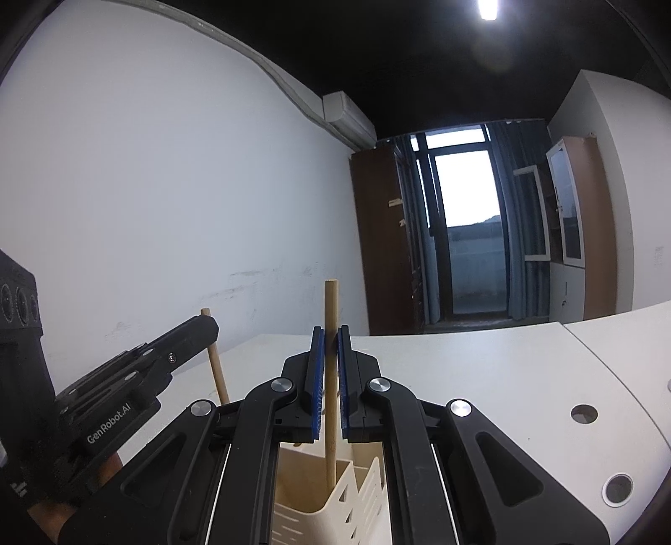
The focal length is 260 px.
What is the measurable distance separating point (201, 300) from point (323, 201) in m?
1.144

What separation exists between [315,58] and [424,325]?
280.8cm

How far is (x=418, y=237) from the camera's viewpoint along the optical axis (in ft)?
8.496

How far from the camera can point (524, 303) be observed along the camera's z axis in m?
2.331

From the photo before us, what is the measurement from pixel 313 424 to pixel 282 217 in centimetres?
134.1

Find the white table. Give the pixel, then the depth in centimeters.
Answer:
(482, 377), 46.3 centimeters

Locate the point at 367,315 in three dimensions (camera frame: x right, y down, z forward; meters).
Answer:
(0.289, 0.360, 2.319)

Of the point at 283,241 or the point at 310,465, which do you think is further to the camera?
the point at 283,241

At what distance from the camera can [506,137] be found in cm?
217.5

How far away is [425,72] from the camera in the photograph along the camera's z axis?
1.628 meters

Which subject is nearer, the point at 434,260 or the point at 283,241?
the point at 283,241

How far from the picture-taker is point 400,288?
216.3cm

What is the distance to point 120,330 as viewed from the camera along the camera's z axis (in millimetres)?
569

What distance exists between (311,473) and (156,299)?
2.610 feet

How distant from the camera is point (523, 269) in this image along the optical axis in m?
2.305

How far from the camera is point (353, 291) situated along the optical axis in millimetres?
2082

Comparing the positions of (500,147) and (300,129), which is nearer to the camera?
(300,129)

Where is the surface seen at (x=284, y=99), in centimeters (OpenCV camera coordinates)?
(-33.4, -113.9, 136.2)
